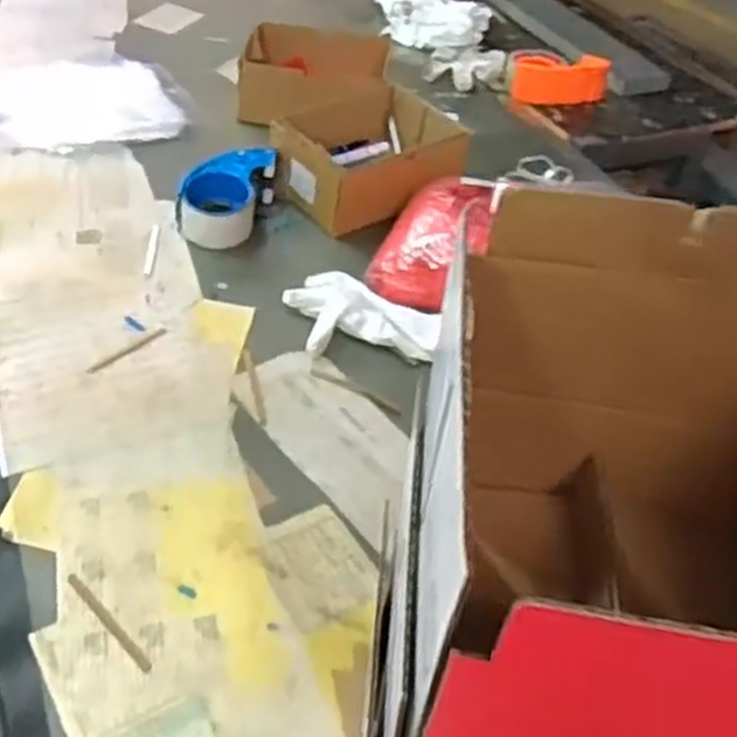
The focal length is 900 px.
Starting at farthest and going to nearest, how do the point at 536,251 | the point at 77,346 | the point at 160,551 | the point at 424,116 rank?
the point at 424,116, the point at 77,346, the point at 160,551, the point at 536,251

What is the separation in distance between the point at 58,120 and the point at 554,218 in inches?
36.65

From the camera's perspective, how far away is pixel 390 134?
1159 millimetres

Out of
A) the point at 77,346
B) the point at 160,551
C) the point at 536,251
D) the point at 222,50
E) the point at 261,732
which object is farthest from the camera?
the point at 222,50

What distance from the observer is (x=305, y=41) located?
126.3cm

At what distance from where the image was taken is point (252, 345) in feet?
2.963

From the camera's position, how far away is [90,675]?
0.645 metres

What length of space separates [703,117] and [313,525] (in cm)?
96.1

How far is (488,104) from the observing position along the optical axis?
4.387 feet

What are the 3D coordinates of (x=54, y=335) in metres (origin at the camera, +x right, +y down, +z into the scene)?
(-0.307, -0.031, 0.857)

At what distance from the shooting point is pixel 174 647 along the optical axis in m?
0.670

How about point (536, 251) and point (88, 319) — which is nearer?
point (536, 251)

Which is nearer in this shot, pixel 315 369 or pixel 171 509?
pixel 171 509

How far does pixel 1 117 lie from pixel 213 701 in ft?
2.663

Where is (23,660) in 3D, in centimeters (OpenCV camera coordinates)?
(-24.6, 20.7, 65.0)

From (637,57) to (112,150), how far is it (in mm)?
874

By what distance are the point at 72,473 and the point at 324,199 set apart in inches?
17.12

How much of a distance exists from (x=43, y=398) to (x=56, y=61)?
0.662 m

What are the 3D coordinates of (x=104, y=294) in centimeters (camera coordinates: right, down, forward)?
(-27.1, -7.5, 90.4)

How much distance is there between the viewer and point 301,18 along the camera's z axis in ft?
4.877

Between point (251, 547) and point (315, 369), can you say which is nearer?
point (251, 547)

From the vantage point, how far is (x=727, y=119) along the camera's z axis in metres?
1.375

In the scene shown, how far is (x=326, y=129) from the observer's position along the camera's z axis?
3.827 ft
